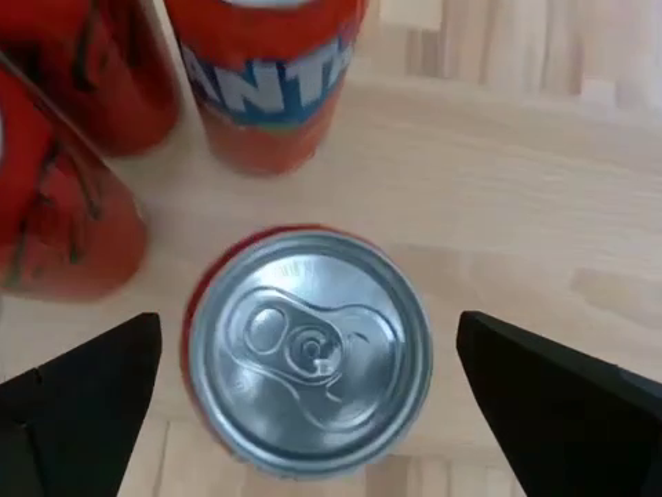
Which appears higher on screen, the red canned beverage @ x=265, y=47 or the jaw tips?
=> The red canned beverage @ x=265, y=47.
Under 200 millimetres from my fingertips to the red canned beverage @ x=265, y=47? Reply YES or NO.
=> YES.
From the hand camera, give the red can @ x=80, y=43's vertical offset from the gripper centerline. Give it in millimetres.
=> up: 68
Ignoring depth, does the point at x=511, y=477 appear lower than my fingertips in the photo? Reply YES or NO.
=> YES.
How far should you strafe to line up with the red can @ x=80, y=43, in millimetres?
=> left: 71
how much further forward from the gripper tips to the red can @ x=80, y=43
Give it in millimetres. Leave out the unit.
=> 60
